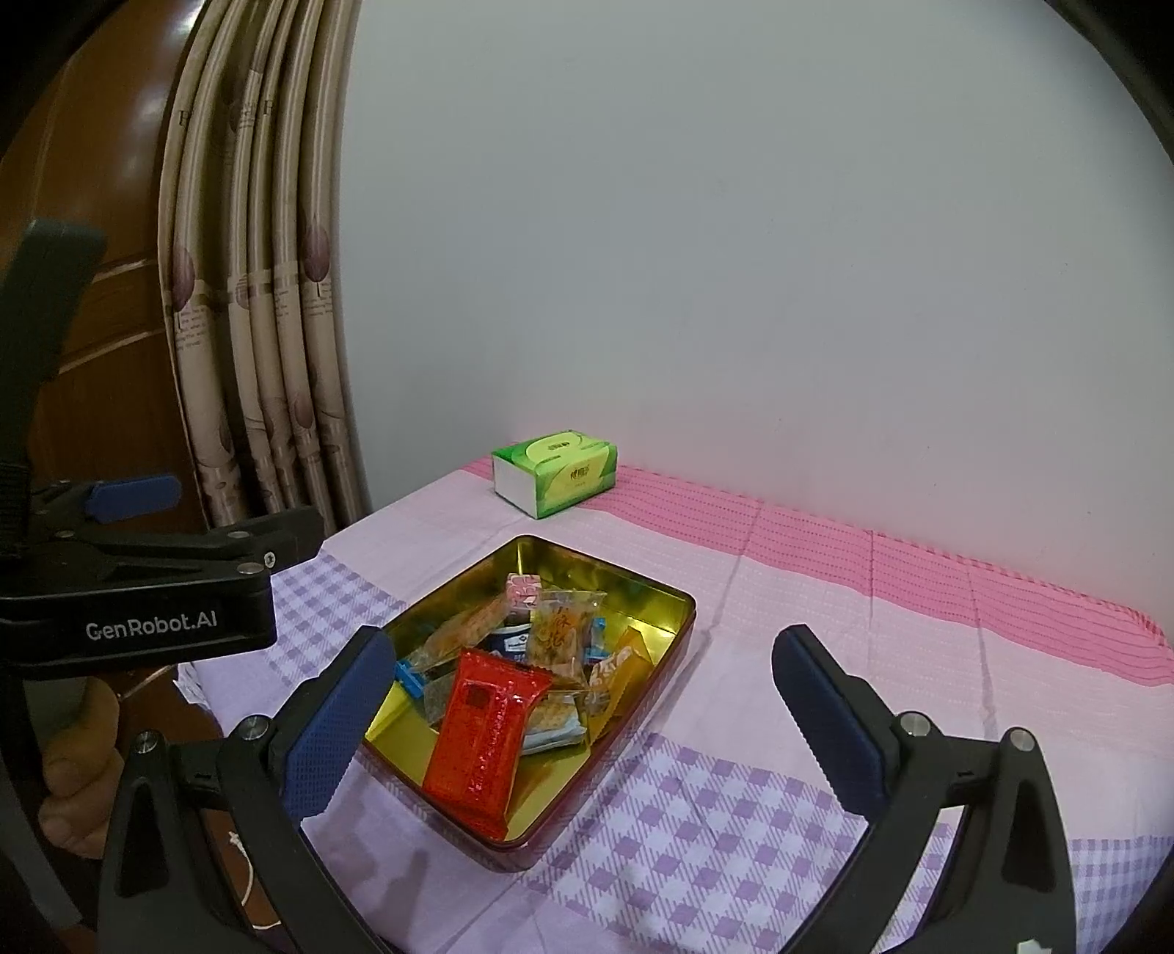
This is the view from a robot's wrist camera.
Tip to tip, the green tissue pack near (544,475) measures about 16.0 cm.
Measured from the camera, the closer of the green tissue pack near (544,475) and the gold tin tray near (633,594) is the gold tin tray.
The camera sees the long red packet near (470,773) at a depth of 22.3 cm.
